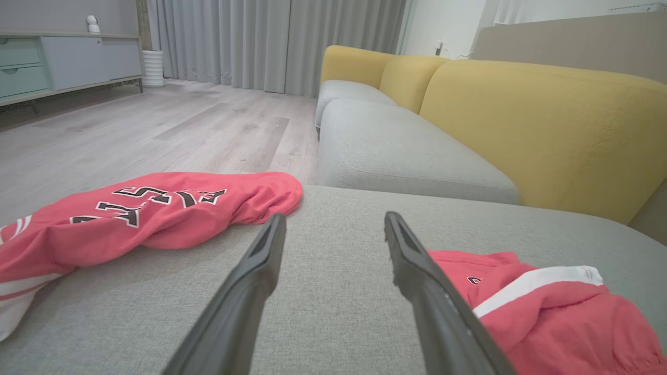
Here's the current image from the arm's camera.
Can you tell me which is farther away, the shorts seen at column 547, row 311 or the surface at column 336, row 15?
the surface at column 336, row 15
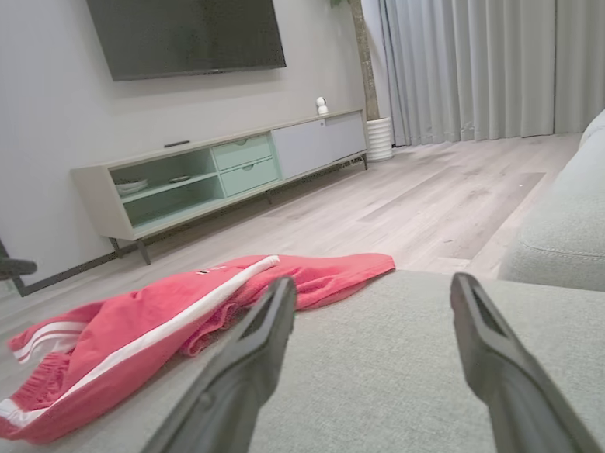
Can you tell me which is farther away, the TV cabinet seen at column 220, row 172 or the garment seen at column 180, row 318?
the TV cabinet
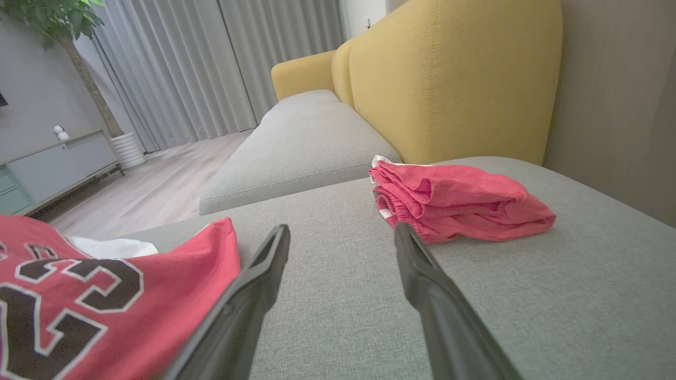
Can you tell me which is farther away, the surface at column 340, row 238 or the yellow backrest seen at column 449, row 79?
the yellow backrest seen at column 449, row 79
